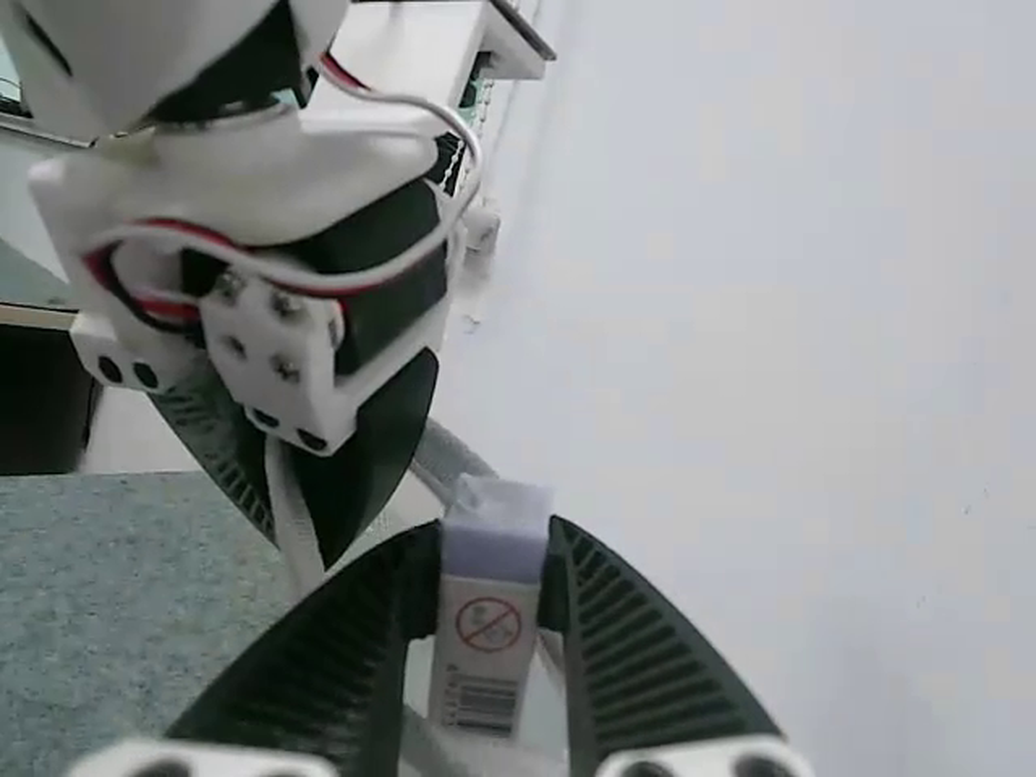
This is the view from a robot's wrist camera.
Looking at this photo, what's the depth of the small labelled stick at 488,633?
12.2cm
need width of the small labelled stick at 488,633
1.6cm
